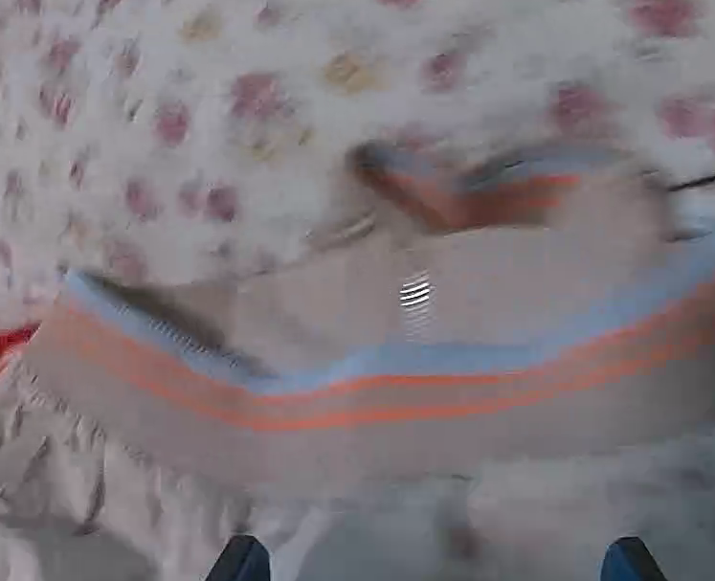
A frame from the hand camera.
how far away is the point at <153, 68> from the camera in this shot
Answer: 32.0 centimeters or so.
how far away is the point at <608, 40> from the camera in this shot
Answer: 21.1 centimeters or so.
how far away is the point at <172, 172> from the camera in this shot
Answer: 33.4 centimeters or so.
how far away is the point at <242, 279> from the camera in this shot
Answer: 32.8 centimeters or so.
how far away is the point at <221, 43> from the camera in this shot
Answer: 29.5 centimeters or so.
